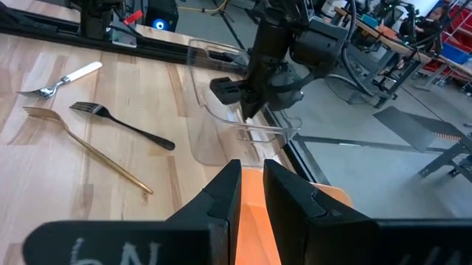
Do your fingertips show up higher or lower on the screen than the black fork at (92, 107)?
In the image, the fingertips appear lower than the black fork at (92, 107).
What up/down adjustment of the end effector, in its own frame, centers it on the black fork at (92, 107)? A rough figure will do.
It's 5 cm down.
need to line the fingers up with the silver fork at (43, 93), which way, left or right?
I'm going with left.
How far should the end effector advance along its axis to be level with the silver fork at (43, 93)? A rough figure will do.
Approx. 28 cm.
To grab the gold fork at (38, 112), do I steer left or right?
left
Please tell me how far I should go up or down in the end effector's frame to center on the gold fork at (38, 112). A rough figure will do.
The gripper should go 5 cm down.
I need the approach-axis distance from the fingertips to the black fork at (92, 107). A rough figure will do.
Around 28 cm to go.
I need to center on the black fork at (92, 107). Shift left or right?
Pretty sure it's left.
